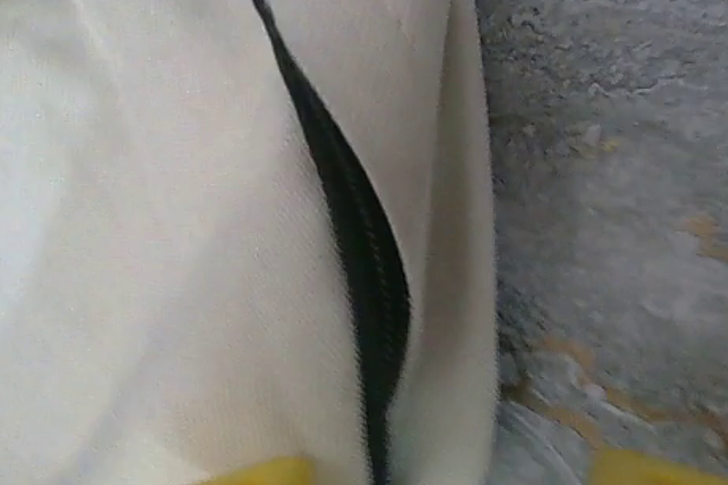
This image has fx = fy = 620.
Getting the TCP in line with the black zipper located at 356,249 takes 1.4 cm to the left and 3.2 cm up.
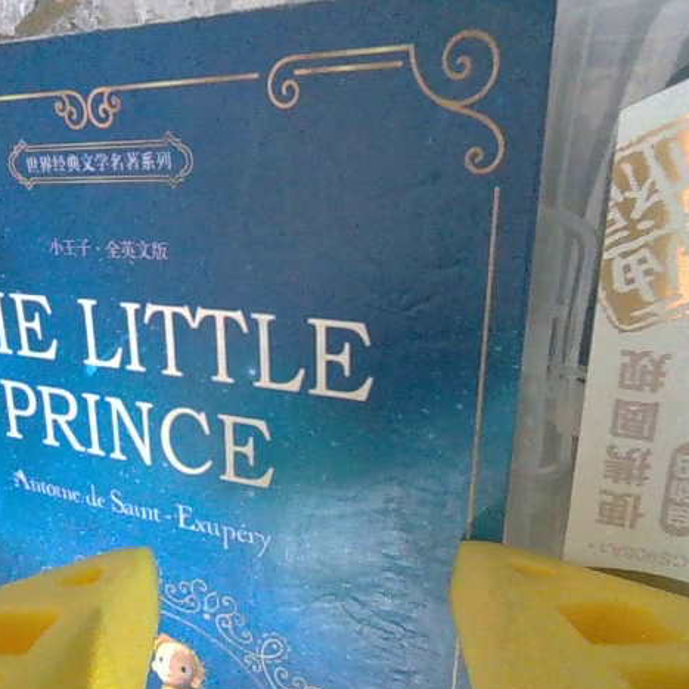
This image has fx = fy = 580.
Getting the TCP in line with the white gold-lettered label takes 5.2 cm to the right and 3.7 cm up.
